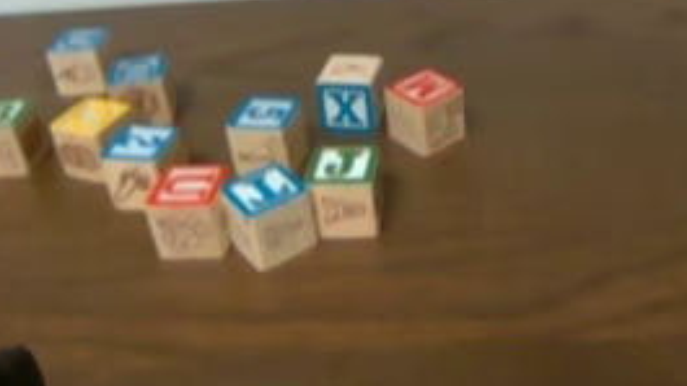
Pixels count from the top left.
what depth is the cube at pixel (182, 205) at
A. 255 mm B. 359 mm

B

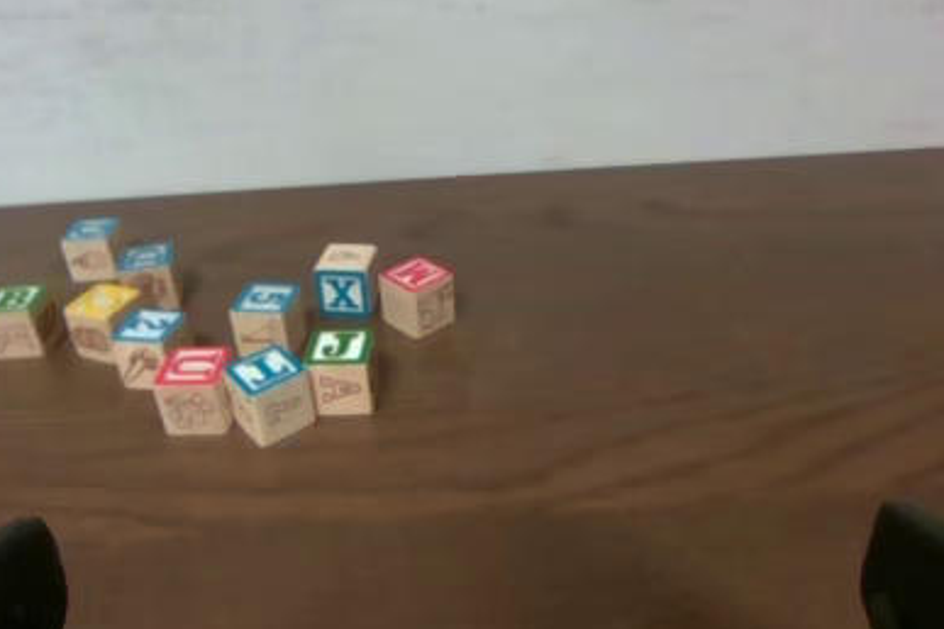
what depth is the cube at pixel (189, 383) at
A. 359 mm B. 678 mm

A

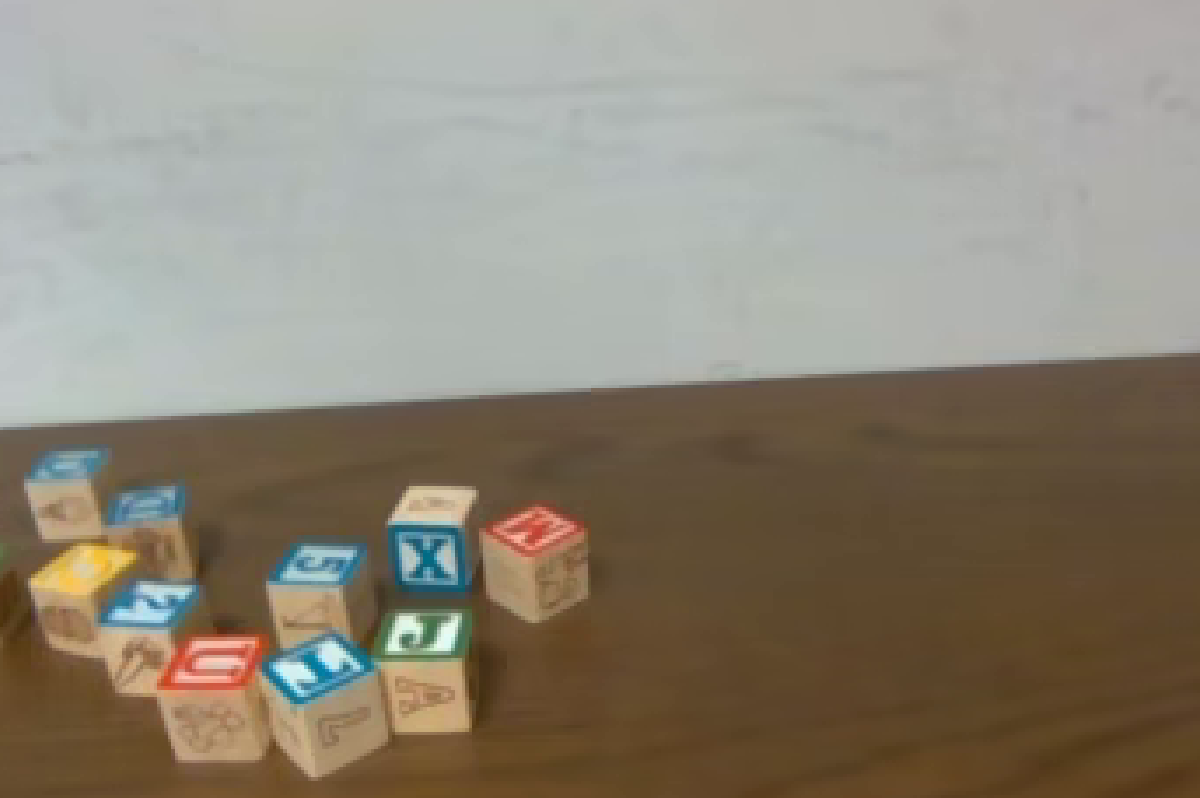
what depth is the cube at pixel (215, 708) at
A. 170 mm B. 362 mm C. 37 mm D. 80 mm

B

